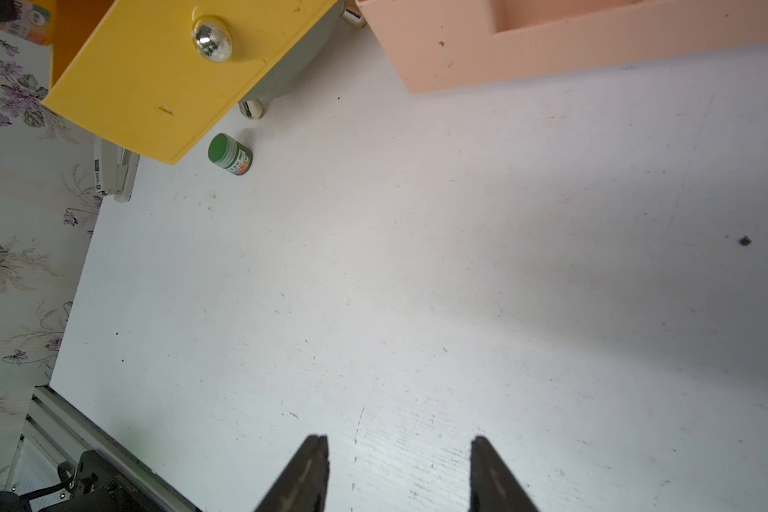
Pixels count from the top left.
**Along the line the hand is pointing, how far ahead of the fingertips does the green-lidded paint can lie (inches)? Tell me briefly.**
Estimated 12.0in.

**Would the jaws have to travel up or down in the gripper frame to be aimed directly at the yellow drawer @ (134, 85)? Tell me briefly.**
It's up.

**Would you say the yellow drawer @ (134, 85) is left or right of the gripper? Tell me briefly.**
Confirmed: left.

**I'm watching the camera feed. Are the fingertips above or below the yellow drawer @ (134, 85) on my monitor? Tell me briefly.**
In the image, the fingertips are below the yellow drawer @ (134, 85).

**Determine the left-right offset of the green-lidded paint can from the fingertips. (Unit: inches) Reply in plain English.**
7.1in to the left to line up with the green-lidded paint can.

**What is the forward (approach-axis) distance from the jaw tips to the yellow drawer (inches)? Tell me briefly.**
About 7.5in, forward only.

